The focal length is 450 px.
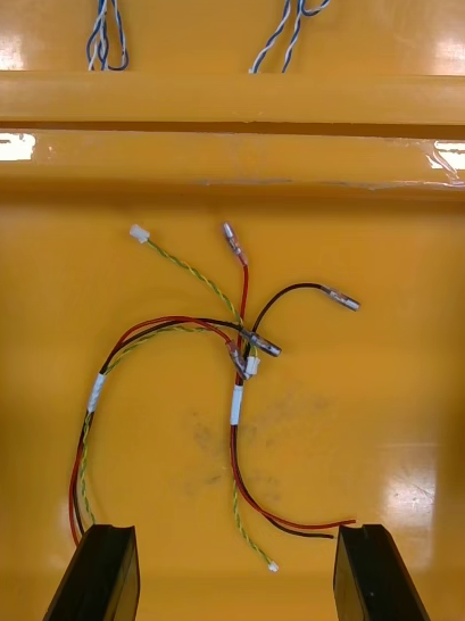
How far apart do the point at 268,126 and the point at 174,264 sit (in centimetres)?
9.2

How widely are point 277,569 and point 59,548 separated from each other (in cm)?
13.2

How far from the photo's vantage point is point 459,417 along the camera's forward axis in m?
0.246

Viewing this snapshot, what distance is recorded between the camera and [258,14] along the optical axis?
196 millimetres

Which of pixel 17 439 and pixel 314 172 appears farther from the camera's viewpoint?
pixel 17 439

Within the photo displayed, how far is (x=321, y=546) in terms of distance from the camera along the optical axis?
266 millimetres

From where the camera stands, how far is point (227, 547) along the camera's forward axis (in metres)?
0.265

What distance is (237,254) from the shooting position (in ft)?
0.721

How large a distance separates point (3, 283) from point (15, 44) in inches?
4.24

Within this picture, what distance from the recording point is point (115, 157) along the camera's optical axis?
5.88 inches

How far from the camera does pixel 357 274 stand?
0.738ft

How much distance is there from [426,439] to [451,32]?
20.3 centimetres

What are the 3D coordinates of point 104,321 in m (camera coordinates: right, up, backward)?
(-0.065, -0.006, -0.229)

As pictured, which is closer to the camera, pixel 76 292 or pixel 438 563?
pixel 76 292

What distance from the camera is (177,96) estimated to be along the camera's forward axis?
145mm

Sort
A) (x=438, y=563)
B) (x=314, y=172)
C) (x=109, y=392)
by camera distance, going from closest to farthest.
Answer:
(x=314, y=172) → (x=109, y=392) → (x=438, y=563)

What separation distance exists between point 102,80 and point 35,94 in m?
0.022

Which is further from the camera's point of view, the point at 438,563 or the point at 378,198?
the point at 438,563

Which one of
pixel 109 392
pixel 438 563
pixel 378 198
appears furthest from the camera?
pixel 438 563

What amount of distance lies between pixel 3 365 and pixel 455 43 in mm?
267

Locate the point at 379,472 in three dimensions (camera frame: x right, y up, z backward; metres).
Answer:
(0.084, -0.093, -0.254)

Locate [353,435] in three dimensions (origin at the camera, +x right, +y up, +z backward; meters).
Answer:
(0.067, -0.069, -0.247)

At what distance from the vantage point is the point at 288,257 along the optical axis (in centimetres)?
22.2
